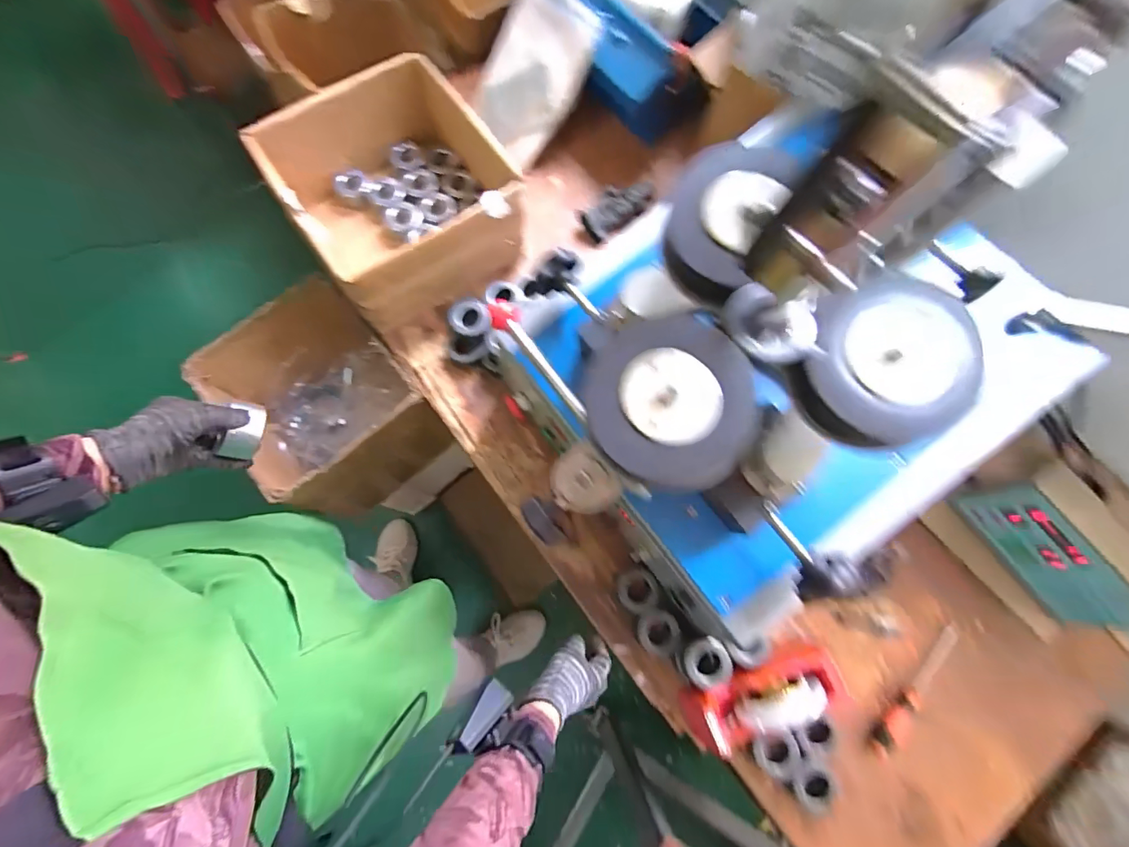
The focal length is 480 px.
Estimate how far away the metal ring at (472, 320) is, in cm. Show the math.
Opposite edges: (446, 317), (491, 317)
Actual size parallel to the image plane ≈ 7.1 cm
Apparent size = 491 - 446 = 45 px
Depth = focal length * actual size / apparent size = 480 * 7.1 / 45 = 75.7 cm
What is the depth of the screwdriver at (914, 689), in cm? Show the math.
Opposite edges: (959, 634), (873, 750)
Actual size parallel to the image plane ≈ 20.7 cm
Apparent size = sqrt((959 - 873)^2 + (750 - 634)^2) = 144 px
Depth = focal length * actual size / apparent size = 480 * 20.7 / 144 = 69.0 cm
